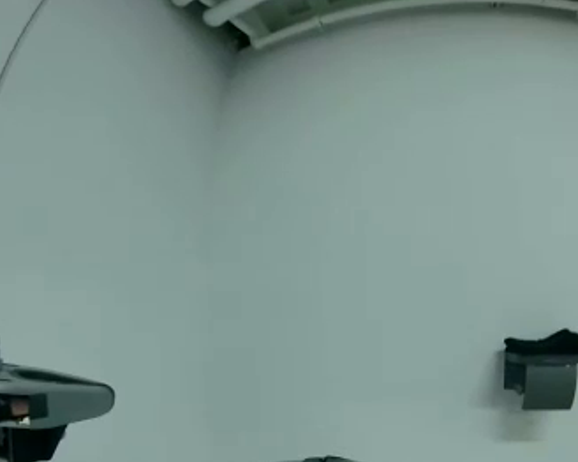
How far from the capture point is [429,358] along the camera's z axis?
58.8 cm

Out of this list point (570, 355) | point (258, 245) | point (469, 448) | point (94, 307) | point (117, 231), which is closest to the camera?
point (570, 355)

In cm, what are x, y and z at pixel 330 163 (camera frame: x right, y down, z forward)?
(14.3, -24.6, 98.3)

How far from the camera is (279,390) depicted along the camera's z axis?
29.11 inches

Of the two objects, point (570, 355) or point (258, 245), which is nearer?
point (570, 355)

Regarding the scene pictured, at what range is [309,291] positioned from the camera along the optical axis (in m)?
0.826

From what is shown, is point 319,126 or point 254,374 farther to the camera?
point 319,126

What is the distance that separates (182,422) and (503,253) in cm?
120.3

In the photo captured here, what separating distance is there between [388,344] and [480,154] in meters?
0.670

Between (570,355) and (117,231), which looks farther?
(117,231)

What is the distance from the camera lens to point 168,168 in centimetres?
103.9

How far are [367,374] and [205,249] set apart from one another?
31.49 inches

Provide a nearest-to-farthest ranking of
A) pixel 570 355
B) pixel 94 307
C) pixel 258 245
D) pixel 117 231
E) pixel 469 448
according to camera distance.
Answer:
pixel 570 355 < pixel 469 448 < pixel 94 307 < pixel 117 231 < pixel 258 245

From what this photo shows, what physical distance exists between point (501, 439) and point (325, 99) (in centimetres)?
133.9

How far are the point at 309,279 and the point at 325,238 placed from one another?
0.466 feet

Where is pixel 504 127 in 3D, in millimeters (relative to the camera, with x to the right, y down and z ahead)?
(684, -398, 753)

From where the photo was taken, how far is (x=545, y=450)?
1.097 ft

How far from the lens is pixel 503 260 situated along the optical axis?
60.5 centimetres

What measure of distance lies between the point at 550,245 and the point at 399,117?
0.654 metres

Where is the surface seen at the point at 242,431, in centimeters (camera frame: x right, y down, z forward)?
(-18.4, 66.3, 73.7)

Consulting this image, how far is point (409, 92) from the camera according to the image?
966mm

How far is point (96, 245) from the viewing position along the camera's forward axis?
0.722m

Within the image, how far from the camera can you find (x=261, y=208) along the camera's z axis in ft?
3.430
